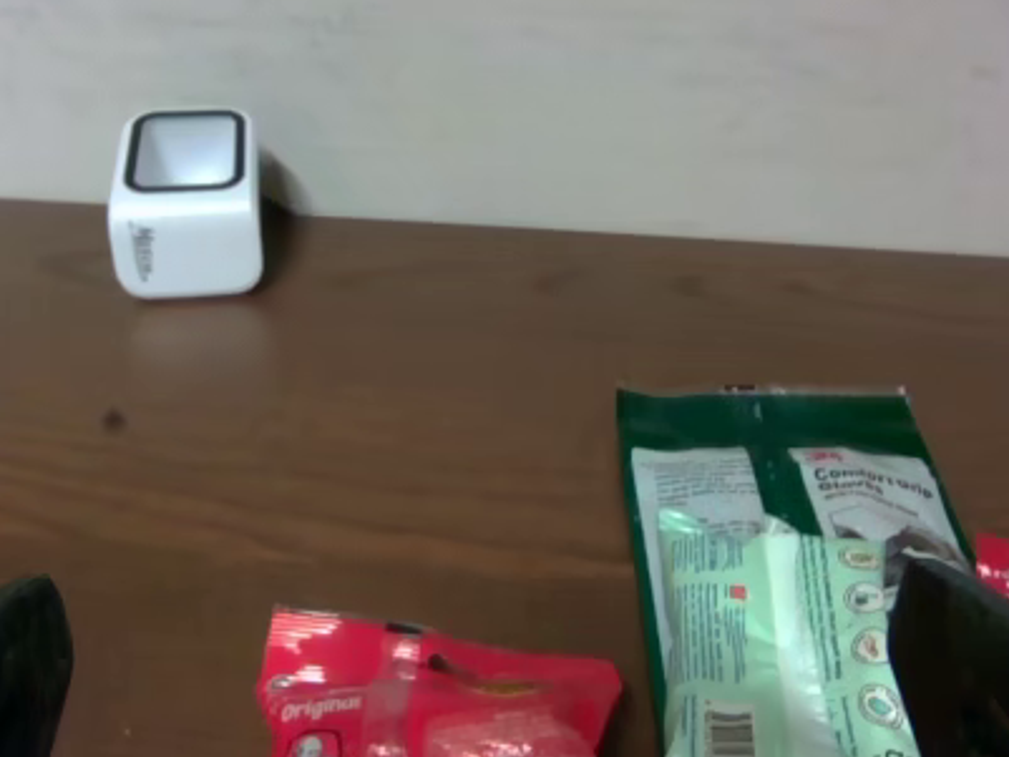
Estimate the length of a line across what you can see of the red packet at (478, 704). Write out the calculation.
Real size ≈ 10.6 cm
Edges: (260, 704), (617, 704)
Apparent size = 617 - 260 = 357 px
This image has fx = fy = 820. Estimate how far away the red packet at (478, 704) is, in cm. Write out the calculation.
Distance = focal length × real size / apparent size = 820 × 10.6 / 357 = 24.3 cm
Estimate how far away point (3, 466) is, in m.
0.37
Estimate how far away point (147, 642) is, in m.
0.29
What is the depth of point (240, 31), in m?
0.56
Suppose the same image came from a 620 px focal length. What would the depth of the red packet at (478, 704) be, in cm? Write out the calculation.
Distance = focal length × real size / apparent size = 620 × 10.6 / 357 = 18.4 cm
